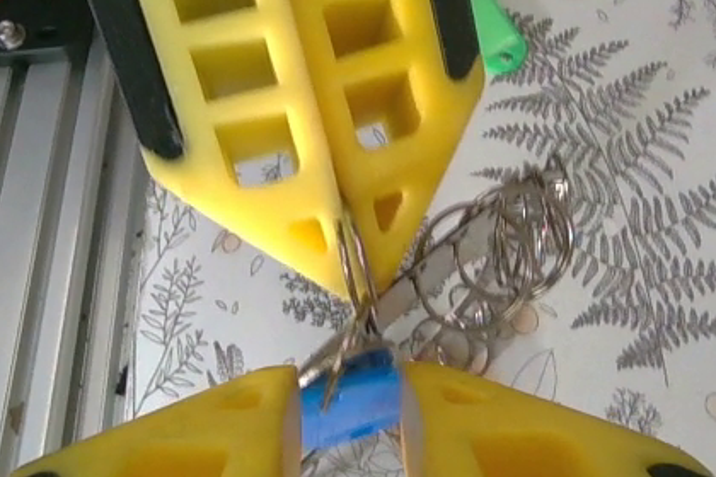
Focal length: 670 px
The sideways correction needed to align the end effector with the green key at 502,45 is 2.7 in to the right.
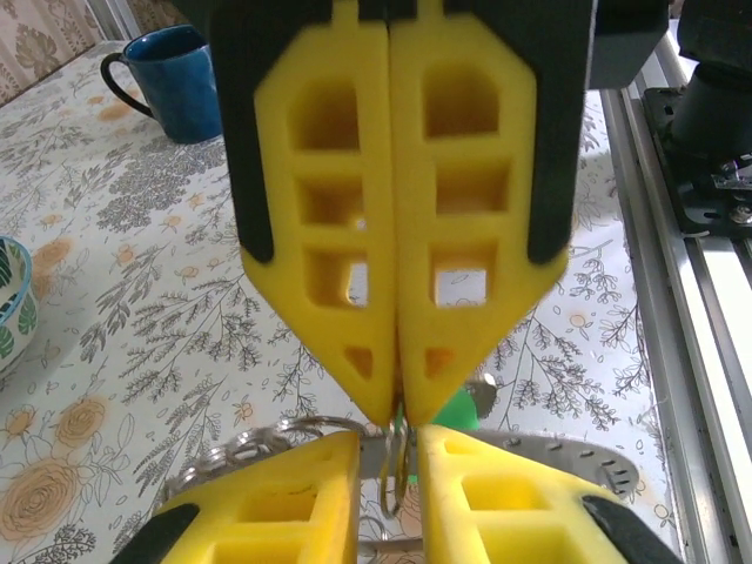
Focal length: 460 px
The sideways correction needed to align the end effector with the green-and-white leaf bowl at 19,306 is 8.3 in to the left.
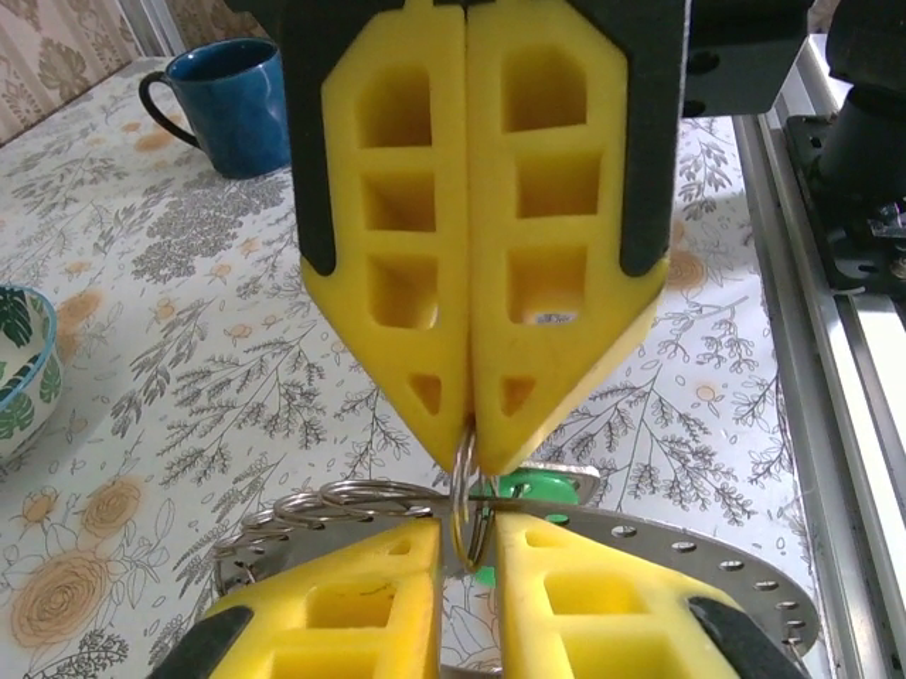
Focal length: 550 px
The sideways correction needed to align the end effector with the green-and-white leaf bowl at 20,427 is 8.5 in to the left.
